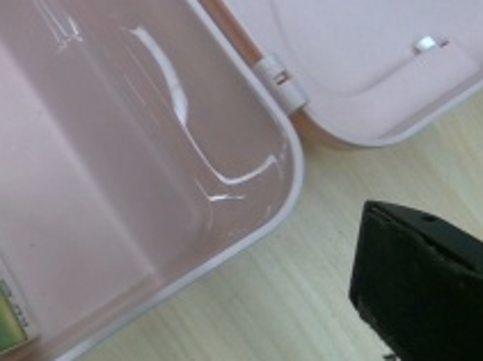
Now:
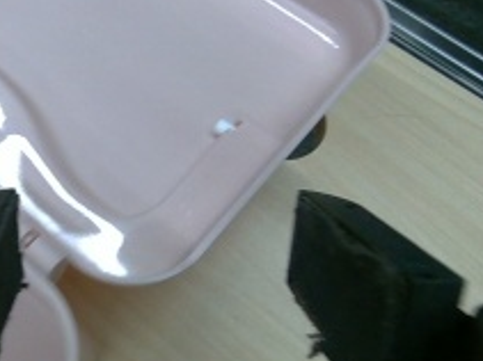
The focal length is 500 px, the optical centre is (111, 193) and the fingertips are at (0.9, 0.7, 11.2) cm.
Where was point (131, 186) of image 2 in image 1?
[335, 70]
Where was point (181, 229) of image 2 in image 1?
[379, 116]
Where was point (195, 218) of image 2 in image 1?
[388, 114]
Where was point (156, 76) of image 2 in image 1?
out of view
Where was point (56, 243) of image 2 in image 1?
[301, 89]
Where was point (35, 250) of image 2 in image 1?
[287, 88]
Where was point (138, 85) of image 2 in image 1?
out of view
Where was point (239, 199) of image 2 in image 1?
[438, 108]
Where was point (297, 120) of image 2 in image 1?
out of view
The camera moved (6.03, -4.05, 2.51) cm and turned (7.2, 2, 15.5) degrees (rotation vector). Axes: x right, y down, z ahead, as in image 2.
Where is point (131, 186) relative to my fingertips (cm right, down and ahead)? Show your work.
Same point in image 1: (335, 70)
Lens distortion: small
With the camera's turn undone = (335, 70) rotated by (-7.2, -2, -15.5) degrees = (278, 85)
Parallax in x = 278 - 131 = 147 px
Pixels from centre = 278 - 111 = 167 px
Depth = (focal length * move right - pixels from centre * move ahead) / parallax = (500 * 6.03 - 167 * 2.51) / 147 = (3015 - 419.17) / 147 = 2595.83 / 147 = 17.7 cm
Right of the camera = (x - centre x) * depth / focal length = (131 - 111) * 17.7 / 500 = 0.7 cm
Down from the camera = (y - centre y) * depth / focal length = (186 - 193) * 17.7 / 500 = -0.2 cm
Offset = (right, down, depth) - fingertips = (0.7, -0.2, 17.7) - (0.9, 0.7, 11.2) = (-0.2, -0.9, 6.5) cm
Would the fingertips close on that exact spot? no
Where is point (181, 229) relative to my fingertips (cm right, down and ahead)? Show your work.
Same point in image 1: (379, 116)
Lens distortion: small
With the camera's turn undone = (379, 116) rotated by (-7.2, -2, -15.5) degrees = (331, 116)
Parallax in x = 331 - 181 = 150 px
Pixels from centre = 331 - 111 = 220 px
Depth = (focal length * move right - pixels from centre * move ahead) / parallax = (500 * 6.03 - 220 * 2.51) / 150 = (3015 - 552.2) / 150 = 2462.8 / 150 = 16.4 cm
Right of the camera = (x - centre x) * depth / focal length = (181 - 111) * 16.4 / 500 = 2.3 cm
Down from the camera = (y - centre y) * depth / focal length = (229 - 193) * 16.4 / 500 = 1.2 cm
Offset = (right, down, depth) - fingertips = (2.3, 1.2, 16.4) - (0.9, 0.7, 11.2) = (1.4, 0.5, 5.2) cm
Would the fingertips close on that exact spot? no
